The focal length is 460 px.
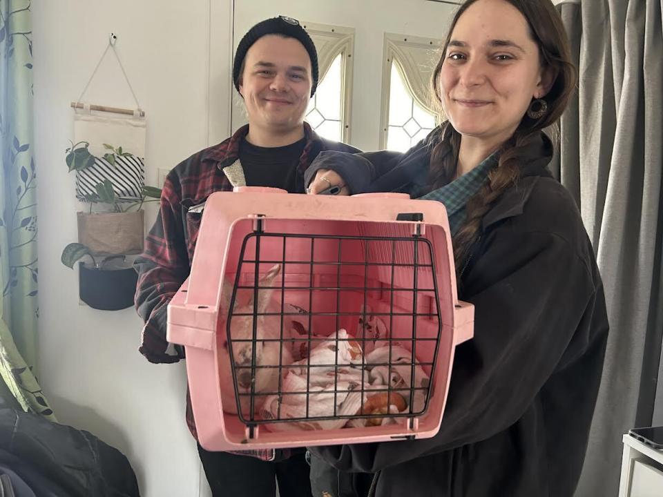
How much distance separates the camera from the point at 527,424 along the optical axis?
0.72 meters

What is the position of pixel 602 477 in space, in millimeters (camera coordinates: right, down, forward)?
(938, 792, 1579)

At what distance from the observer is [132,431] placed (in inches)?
76.5

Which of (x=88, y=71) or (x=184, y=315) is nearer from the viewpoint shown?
(x=184, y=315)

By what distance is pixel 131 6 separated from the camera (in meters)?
1.77

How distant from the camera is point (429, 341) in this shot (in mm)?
623

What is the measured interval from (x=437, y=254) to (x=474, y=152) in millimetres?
360

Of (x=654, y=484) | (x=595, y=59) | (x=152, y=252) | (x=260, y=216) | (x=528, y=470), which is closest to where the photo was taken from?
(x=260, y=216)

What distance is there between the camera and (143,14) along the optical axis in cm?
179

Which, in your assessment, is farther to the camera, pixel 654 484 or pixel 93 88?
pixel 93 88

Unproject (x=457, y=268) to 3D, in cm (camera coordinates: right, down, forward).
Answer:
(19, 3, 70)

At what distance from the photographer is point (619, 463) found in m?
1.53

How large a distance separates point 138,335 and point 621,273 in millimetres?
1845

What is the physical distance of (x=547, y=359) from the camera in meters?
0.63

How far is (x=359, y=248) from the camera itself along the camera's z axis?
825mm

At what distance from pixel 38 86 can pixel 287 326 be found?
1.68 m

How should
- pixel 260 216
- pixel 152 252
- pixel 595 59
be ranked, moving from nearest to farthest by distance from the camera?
pixel 260 216, pixel 152 252, pixel 595 59

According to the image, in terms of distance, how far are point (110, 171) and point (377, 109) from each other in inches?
44.3

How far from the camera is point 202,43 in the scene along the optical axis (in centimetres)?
184

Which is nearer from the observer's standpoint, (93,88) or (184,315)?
(184,315)

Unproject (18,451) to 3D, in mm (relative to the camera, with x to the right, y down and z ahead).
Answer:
(-982, 637, 1434)

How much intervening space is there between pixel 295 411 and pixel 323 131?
1.60 m

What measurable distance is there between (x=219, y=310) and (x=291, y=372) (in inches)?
5.0
